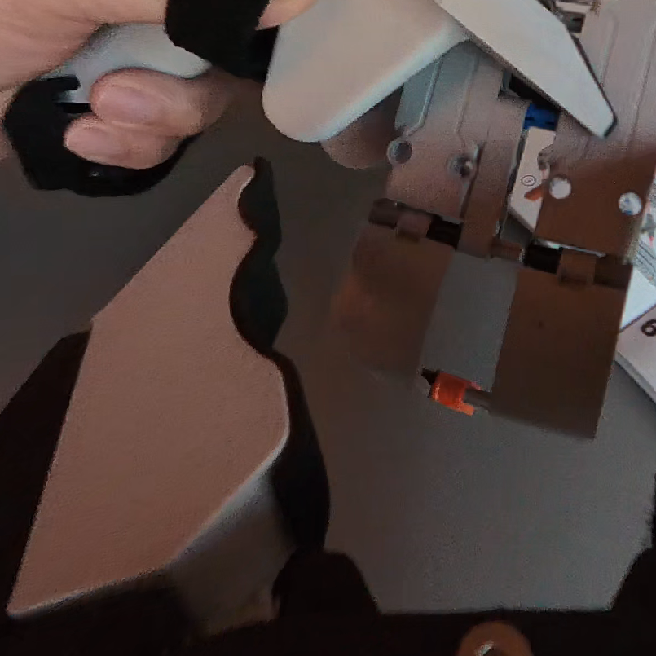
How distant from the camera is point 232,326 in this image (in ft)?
0.311

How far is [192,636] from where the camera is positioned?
0.076 m

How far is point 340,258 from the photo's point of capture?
0.226 m

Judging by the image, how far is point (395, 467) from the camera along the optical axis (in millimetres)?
199

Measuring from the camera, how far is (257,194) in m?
0.123

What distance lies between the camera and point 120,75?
17.4cm

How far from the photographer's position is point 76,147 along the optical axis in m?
0.186
